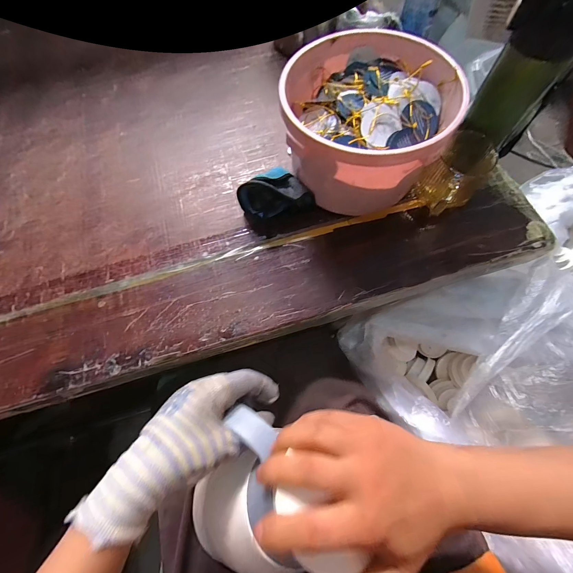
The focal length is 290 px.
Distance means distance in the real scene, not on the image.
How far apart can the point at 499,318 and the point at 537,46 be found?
32.8 centimetres

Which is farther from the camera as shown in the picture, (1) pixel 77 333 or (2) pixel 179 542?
(1) pixel 77 333

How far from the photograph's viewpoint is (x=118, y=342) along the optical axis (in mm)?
386

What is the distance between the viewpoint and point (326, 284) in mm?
402

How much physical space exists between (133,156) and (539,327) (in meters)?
0.69

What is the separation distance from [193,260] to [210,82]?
1.313 feet

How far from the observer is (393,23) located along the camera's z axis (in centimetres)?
52.8

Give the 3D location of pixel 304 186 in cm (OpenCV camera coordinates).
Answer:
(2.7, -14.7, 42.0)

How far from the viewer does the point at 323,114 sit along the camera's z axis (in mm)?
379

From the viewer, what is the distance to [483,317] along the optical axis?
44.6 centimetres

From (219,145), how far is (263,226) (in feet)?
0.64

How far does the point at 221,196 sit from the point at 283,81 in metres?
0.19

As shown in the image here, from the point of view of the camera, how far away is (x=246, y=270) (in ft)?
1.38

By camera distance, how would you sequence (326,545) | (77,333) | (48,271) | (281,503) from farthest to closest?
(48,271), (77,333), (281,503), (326,545)

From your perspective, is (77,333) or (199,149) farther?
(199,149)

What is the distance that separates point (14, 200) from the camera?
486 millimetres

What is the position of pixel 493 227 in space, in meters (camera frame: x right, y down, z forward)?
(0.315, -0.090, 0.435)

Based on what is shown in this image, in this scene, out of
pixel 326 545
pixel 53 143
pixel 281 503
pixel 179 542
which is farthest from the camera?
pixel 53 143

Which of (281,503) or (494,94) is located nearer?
(281,503)

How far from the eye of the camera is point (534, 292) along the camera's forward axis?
41.2cm

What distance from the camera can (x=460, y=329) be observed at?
0.48m

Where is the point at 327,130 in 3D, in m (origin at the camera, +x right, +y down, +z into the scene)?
(0.055, -0.207, 0.380)

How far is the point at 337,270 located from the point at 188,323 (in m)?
0.22
